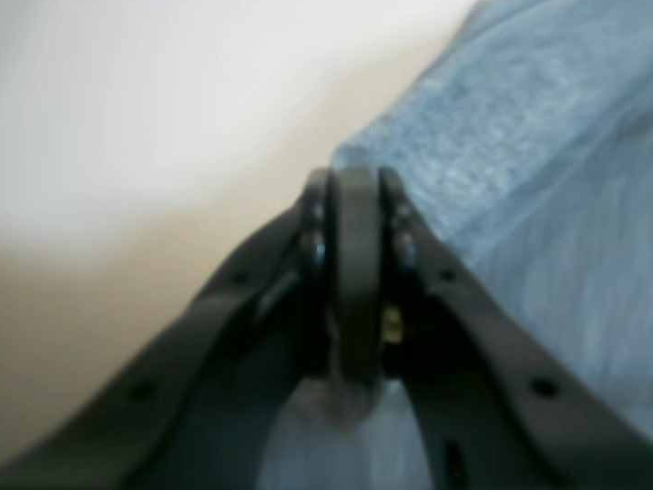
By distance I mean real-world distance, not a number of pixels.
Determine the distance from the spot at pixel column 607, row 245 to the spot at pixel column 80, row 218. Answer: 21 centimeters
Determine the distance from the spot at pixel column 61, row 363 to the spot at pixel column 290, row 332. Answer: 16 centimeters
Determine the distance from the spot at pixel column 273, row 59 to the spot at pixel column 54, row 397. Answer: 17 centimeters
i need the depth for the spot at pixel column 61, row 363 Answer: 22 centimeters
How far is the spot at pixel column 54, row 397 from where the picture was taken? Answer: 22 centimeters
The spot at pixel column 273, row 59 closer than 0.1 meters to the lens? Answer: Nope
